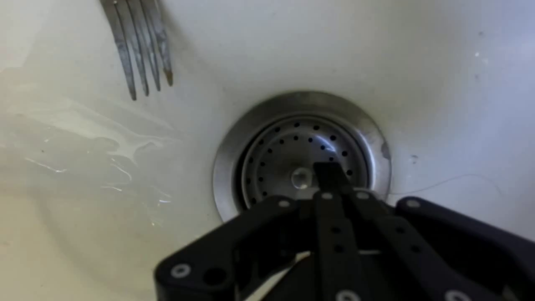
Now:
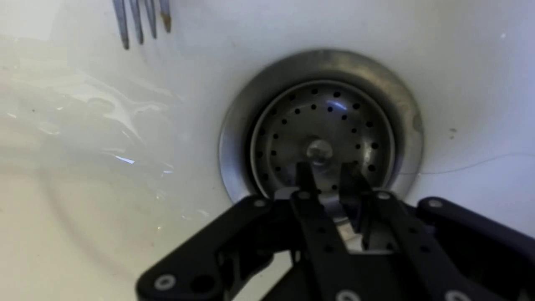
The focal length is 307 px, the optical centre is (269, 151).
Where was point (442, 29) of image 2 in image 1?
[399, 74]
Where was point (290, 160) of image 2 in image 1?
[275, 185]
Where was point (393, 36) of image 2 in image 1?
[360, 79]
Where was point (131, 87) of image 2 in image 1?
[133, 125]
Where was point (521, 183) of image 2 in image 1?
[474, 200]
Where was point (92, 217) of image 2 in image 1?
[92, 246]
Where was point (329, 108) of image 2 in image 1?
[309, 139]
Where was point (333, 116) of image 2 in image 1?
[313, 146]
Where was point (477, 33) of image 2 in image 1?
[427, 77]
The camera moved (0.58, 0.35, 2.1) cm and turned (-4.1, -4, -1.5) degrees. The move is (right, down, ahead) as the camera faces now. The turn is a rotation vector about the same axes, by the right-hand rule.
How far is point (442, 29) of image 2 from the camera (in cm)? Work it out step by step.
Match in image 1: (399, 74)
Lens distortion: small
With the camera's turn undone = (399, 74) rotated by (4.1, 4, 1.5) degrees = (431, 51)
Parallax in y = 51 − 29 = 22 px
Pixels from centre = 51 − 151 = -100 px
Depth = (focal length × move down − pixels from centre × move ahead) ÷ parallax = (307 × 0.35 − (-100) × 2.1) ÷ 22 = (107.45 − (-210)) ÷ 22 = 317.45 ÷ 22 = 14.4 cm
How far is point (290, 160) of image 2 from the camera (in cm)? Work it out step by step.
Match in image 1: (275, 185)
Lens distortion: small
With the camera's turn undone = (275, 185) rotated by (4.1, 4, 1.5) degrees = (296, 163)
Parallax in x = 296 − 290 = 6 px, too small to triangulate
Depth by eye ≈ 17.1 cm
